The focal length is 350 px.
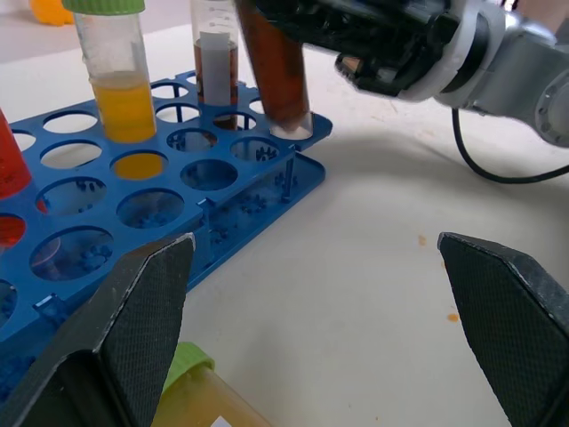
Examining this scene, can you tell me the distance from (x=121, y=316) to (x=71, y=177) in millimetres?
139

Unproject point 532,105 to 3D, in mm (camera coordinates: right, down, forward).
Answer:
(164, -74, 228)

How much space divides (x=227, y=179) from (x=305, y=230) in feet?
0.19

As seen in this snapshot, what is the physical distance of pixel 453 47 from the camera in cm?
18.1

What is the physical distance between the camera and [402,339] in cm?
16.5

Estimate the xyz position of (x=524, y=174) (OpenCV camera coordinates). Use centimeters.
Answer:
(19.9, -3.5, 28.8)

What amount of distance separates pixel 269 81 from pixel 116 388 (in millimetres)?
176

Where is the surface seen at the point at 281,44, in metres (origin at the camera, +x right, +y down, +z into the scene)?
(-0.002, -0.089, 0.179)

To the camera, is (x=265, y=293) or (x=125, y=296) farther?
(x=265, y=293)

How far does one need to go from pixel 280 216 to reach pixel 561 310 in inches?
6.87

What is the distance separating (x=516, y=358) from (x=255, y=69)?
0.592 feet

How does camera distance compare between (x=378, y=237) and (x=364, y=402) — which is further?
(x=378, y=237)

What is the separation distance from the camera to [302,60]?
195mm

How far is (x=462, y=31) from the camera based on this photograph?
17.8 centimetres

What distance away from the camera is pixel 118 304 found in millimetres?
62

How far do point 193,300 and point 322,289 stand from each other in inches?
2.60

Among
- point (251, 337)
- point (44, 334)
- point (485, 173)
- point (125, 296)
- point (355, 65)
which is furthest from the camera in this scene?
point (485, 173)

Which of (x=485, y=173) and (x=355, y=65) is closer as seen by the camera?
(x=355, y=65)

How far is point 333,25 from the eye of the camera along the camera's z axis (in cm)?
16.1

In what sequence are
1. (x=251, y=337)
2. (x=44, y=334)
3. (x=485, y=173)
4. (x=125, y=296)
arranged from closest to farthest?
(x=125, y=296) → (x=44, y=334) → (x=251, y=337) → (x=485, y=173)

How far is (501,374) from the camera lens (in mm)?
74

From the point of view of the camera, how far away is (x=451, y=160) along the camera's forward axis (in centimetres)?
29.7

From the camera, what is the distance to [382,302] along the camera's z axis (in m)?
0.18
